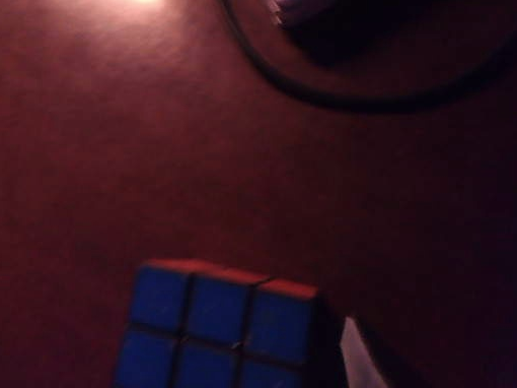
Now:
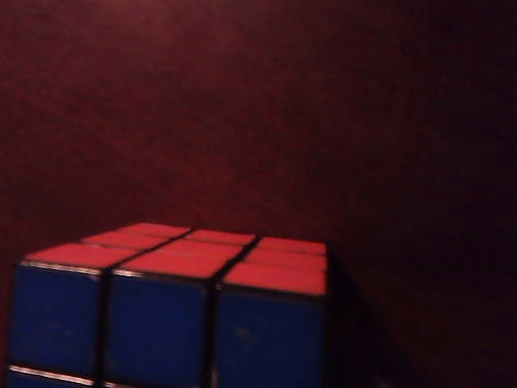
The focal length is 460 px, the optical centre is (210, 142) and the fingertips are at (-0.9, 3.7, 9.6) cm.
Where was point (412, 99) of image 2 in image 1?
[343, 185]
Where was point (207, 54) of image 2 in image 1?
[211, 152]
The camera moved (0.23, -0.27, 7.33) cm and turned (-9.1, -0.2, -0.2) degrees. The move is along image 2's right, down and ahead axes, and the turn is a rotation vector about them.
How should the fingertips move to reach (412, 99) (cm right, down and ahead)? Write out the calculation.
Same point in image 1: (343, 185)
Lens distortion: small
Corrected for the turn = (343, 185) rotated by (9.1, 0.2, 0.2) degrees = (344, 112)
Shift in x = 344 - 412 = -68 px
Pixels from centre = 344 - 210 = 134 px
Depth = (focal length × move right - pixels from centre × move ahead) / shift = (460 × 0.23 - 134 × 7.33) / (-68) = (105.8 - 982.22) / (-68) = -876.42 / (-68) = 12.9 cm
Right of the camera = (x - centre x) × depth / focal length = (412 - 210) × 12.9 / 460 = 5.7 cm
Down from the camera = (y - centre y) × depth / focal length = (99 - 142) × 12.9 / 460 = -1.2 cm
From the fingertips = (right, down, depth) - fingertips = (5.7, -1.2, 12.9) - (-0.9, 3.7, 9.6) = (6.6, -4.9, 3.3) cm
Between the fingers? no
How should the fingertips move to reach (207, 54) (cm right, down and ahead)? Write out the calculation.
Same point in image 1: (211, 152)
Lens distortion: small
Corrected for the turn = (211, 152) rotated by (9.1, 0.2, 0.2) degrees = (213, 79)
Shift in y = 79 - 54 = 25 px
Pixels from centre = 79 - 142 = -63 px
Depth = (focal length × move down - pixels from centre × move ahead) / shift = (460 × (-0.27) - (-63) × 7.33) / 25 = (-124.2 - (-461.79)) / 25 = 337.59 / 25 = 13.5 cm
Right of the camera = (x - centre x) × depth / focal length = (207 - 210) × 13.5 / 460 = -0.1 cm
Down from the camera = (y - centre y) × depth / focal length = (54 - 142) × 13.5 / 460 = -2.6 cm
From the fingertips = (right, down, depth) - fingertips = (-0.1, -2.6, 13.5) - (-0.9, 3.7, 9.6) = (0.8, -6.3, 3.9) cm
Between the fingers? no
